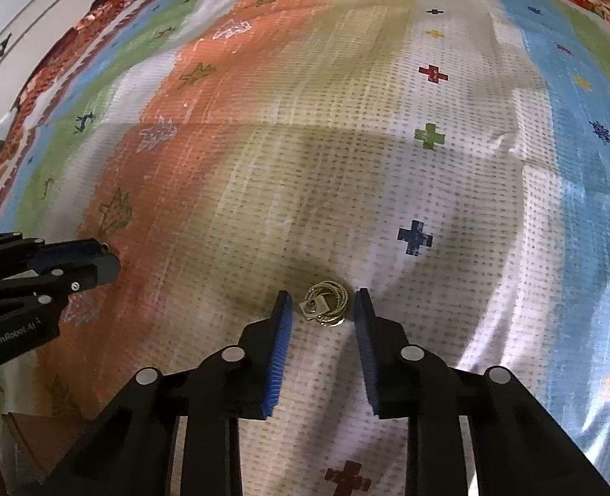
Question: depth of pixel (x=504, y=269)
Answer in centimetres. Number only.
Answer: 10.8

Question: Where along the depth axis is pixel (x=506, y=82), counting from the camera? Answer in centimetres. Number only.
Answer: 13.6

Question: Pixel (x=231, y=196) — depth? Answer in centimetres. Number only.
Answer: 15.3

